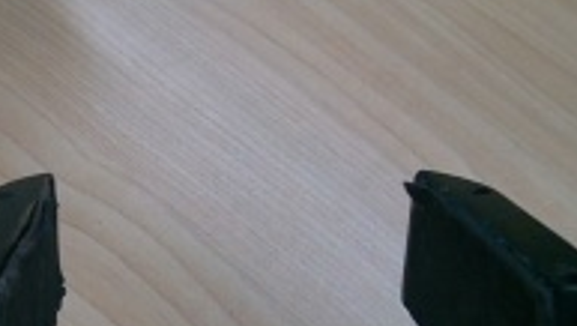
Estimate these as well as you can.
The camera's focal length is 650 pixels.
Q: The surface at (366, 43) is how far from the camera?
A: 28 centimetres.
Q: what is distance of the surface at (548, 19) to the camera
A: 31 centimetres.
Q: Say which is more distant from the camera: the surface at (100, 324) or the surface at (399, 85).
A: The surface at (399, 85).
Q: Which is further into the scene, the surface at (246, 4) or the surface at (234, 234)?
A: The surface at (246, 4).
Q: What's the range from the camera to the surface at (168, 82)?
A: 26 centimetres.
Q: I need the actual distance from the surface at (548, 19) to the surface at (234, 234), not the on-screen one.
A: 17 centimetres.
